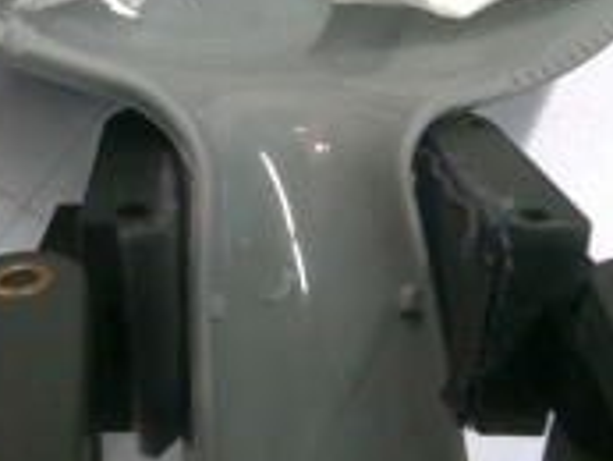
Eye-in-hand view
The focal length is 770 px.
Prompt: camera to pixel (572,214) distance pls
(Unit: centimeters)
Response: about 8.4 cm

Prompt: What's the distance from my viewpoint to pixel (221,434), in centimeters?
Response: about 8.1 cm

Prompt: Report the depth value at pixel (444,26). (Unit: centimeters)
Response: about 12.6 cm

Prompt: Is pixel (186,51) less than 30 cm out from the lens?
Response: yes

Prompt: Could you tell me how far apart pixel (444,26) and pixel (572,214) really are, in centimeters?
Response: about 5.3 cm

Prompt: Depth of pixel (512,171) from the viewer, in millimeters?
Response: about 93 mm

